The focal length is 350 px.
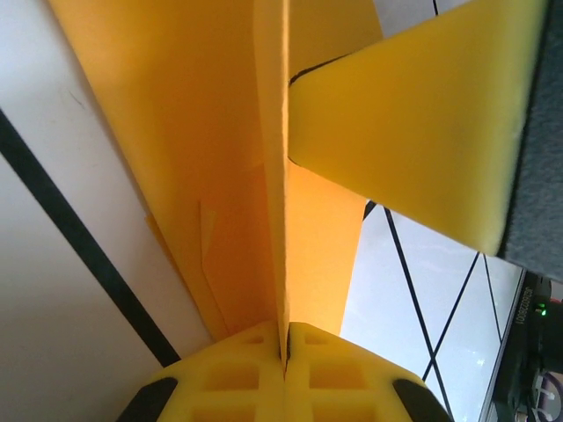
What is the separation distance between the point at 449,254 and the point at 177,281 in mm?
167

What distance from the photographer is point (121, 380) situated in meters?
0.070

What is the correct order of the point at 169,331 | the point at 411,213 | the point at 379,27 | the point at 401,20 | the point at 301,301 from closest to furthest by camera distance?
1. the point at 411,213
2. the point at 169,331
3. the point at 301,301
4. the point at 379,27
5. the point at 401,20

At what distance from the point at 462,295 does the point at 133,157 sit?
8.33 inches

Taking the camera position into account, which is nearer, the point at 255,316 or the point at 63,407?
the point at 63,407

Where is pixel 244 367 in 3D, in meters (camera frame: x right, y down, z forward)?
(-0.007, 0.032, 0.071)

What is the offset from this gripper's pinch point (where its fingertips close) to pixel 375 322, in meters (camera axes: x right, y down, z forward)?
(0.037, 0.010, 0.046)

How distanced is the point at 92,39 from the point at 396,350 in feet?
0.507

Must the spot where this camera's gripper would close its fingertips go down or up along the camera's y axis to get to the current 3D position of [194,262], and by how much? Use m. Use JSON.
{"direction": "up", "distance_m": 0.023}

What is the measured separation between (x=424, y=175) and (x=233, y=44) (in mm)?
57

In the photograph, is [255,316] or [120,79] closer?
[120,79]

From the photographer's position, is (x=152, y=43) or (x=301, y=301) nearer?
(x=152, y=43)

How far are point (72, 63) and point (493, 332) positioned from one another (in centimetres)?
31.0

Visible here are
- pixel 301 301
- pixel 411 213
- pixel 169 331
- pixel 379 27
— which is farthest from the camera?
pixel 379 27

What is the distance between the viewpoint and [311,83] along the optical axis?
0.199 feet

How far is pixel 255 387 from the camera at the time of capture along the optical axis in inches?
2.50

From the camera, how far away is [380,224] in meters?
0.142

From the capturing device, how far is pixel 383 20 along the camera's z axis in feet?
0.468

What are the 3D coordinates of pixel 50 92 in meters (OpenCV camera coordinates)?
(-0.041, -0.021, 0.061)

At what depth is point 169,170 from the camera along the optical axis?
75 mm

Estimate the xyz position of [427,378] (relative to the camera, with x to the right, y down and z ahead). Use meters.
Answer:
(0.076, 0.085, 0.178)

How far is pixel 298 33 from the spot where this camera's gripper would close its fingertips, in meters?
0.088

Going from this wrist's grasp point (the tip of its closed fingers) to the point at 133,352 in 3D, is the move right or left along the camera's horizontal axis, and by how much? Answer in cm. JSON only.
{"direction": "left", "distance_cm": 3.2}

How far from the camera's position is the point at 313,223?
0.346 feet

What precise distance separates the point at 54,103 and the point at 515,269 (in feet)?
1.209

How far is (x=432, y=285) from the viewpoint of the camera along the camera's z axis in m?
0.180

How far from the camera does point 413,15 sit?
0.532 ft
